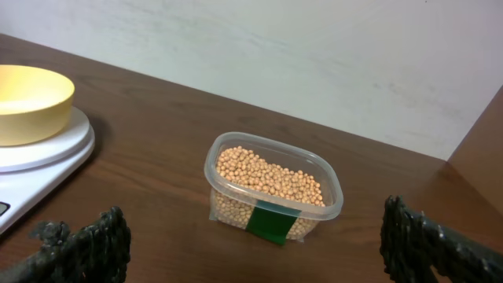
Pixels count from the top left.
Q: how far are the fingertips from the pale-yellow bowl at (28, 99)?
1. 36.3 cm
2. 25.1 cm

1. 36.3 cm

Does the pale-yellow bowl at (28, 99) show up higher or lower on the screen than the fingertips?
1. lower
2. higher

2. higher

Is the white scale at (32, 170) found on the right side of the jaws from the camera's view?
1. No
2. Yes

1. No

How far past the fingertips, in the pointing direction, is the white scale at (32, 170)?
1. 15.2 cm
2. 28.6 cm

1. 15.2 cm

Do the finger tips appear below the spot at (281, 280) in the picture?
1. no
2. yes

1. no

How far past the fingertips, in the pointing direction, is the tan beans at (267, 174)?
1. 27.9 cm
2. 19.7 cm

2. 19.7 cm

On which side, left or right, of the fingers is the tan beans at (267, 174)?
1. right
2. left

1. right

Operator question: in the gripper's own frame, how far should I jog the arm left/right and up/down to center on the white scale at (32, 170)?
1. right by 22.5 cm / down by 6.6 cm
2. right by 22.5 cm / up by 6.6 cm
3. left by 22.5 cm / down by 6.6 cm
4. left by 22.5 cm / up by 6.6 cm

3. left by 22.5 cm / down by 6.6 cm

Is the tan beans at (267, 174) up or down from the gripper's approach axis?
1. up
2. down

2. down

